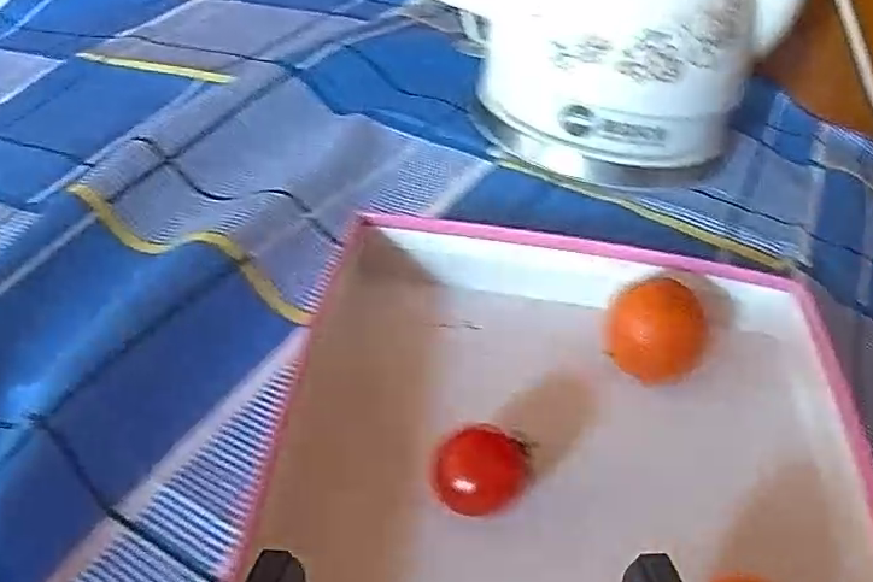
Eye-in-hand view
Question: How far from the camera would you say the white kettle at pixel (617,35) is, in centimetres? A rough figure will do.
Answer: 33 cm

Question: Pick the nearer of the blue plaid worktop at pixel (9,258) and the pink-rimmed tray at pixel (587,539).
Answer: the pink-rimmed tray

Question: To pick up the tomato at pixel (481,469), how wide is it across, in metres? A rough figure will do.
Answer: 0.03 m

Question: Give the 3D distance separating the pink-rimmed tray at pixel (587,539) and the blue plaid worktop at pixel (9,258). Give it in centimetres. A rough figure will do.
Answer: 25 cm

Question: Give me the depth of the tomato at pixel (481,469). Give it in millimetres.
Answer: 212 mm

